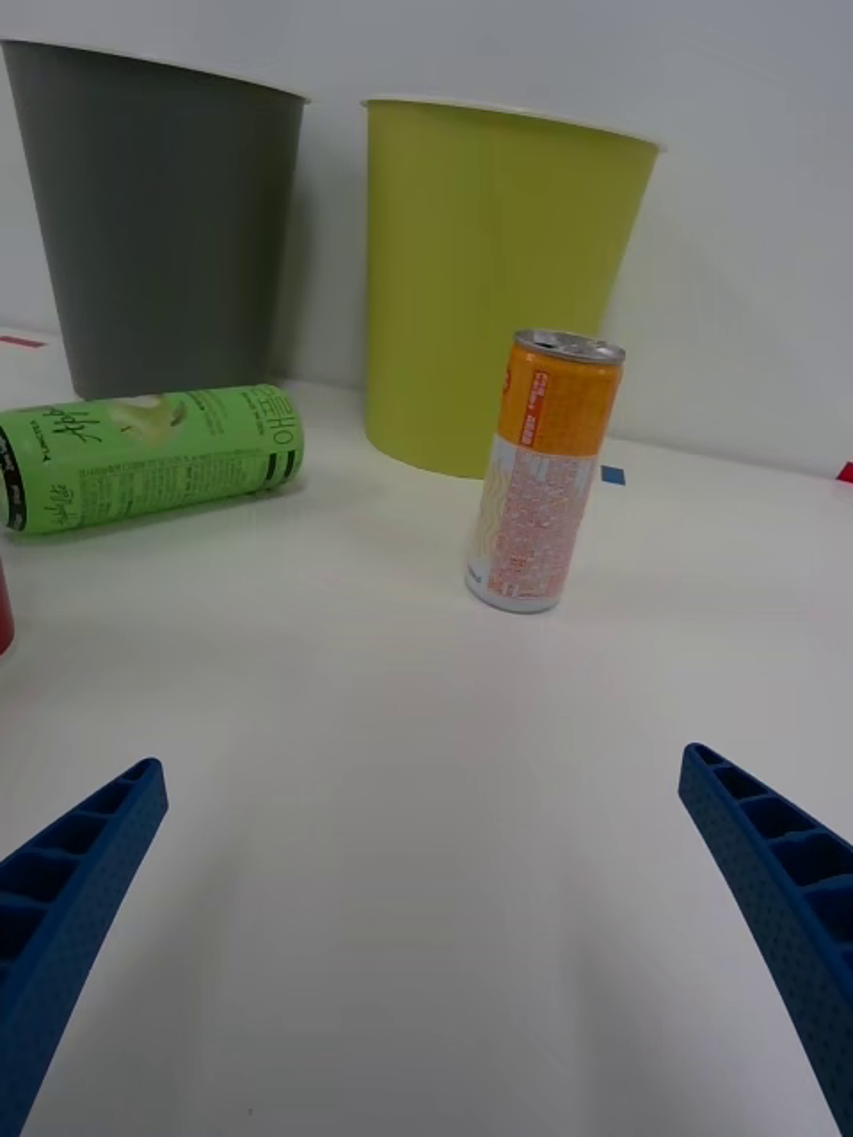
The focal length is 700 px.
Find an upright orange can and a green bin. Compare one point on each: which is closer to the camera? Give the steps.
Upright orange can: pixel (542, 471), depth: about 32.1 cm
Green bin: pixel (509, 283), depth: about 43.6 cm
Depths: 32.1 < 43.6
Answer: upright orange can
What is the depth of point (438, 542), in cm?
42.1
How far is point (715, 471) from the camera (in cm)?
61.7
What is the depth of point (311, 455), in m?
0.512
